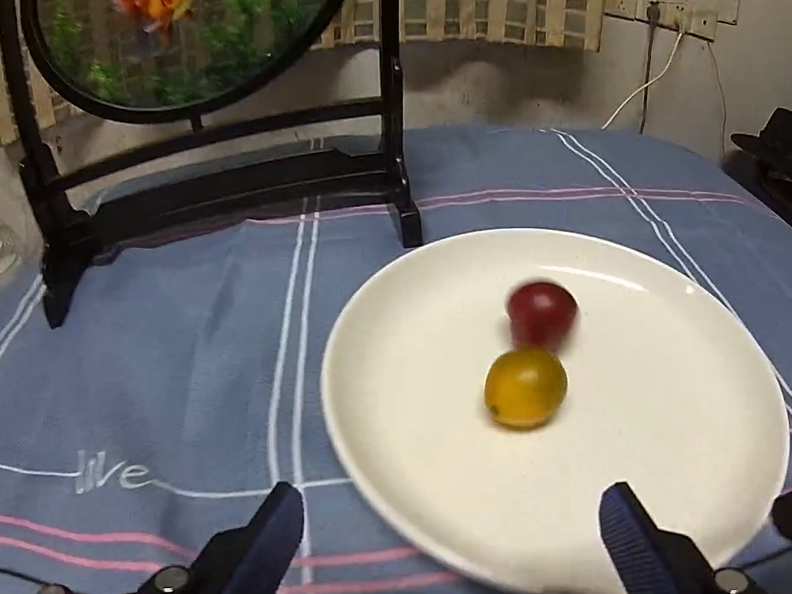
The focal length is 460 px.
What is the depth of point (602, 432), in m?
0.23
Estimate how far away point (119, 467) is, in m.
0.19
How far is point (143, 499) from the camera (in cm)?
18.6
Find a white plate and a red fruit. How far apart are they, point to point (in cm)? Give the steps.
White plate: pixel (661, 489), depth ≈ 20.8 cm
Red fruit: pixel (543, 314), depth ≈ 24.7 cm
Difference in the image plane ≈ 10.5 cm
Depth difference = 24.7 - 20.8 = 3.9 cm
Straight-line distance = √(difference in the image plane² + depth difference²) = √(10.5² + 3.9²) = 11.2 cm
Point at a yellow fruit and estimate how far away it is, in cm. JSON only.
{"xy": [525, 389], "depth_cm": 21.6}
